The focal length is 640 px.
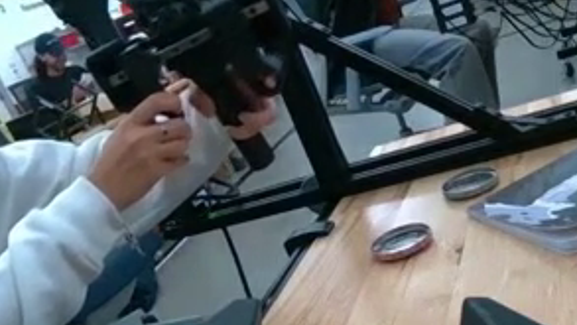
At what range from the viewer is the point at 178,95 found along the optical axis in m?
0.56

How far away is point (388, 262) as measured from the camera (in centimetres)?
59.4

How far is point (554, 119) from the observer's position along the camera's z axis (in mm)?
705

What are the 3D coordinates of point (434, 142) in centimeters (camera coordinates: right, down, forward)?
(18.5, -2.3, 80.8)

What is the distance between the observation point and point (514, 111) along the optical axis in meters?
0.81

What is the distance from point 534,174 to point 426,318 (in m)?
0.23

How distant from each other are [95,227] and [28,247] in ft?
0.19

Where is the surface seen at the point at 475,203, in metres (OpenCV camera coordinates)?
(0.185, 0.041, 0.623)

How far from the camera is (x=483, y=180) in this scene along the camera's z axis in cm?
67.7

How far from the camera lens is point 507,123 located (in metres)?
0.72

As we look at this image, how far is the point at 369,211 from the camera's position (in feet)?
2.41

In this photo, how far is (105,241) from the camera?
567 mm

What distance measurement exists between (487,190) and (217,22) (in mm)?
325

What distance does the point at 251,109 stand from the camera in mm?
549

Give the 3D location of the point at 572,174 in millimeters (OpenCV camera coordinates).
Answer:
(267, 12, 593)
